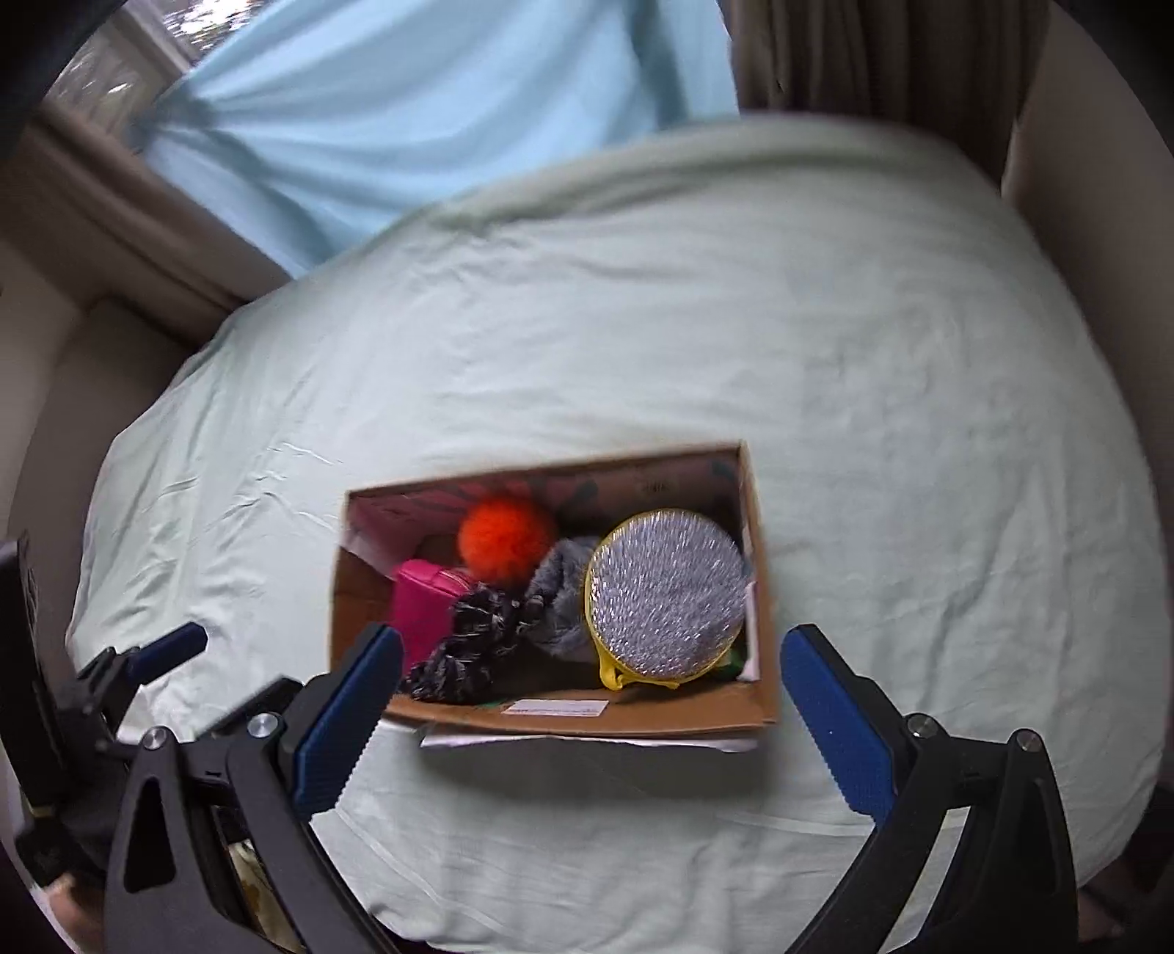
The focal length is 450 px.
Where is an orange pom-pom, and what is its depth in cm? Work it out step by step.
Location: (507, 534)
Endpoints: (476, 578), (530, 499)
Apparent span = sqrt((530 - 476)^2 + (578 - 499)^2) = 96 px
Physical span ≈ 6.7 cm
Distance = focal length * physical span / apparent span = 450 * 6.7 / 96 = 31.4 cm
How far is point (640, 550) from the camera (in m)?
0.272
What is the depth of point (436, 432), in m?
0.459
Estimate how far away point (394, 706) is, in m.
0.269
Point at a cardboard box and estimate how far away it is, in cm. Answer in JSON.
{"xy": [389, 525], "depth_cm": 37.2}
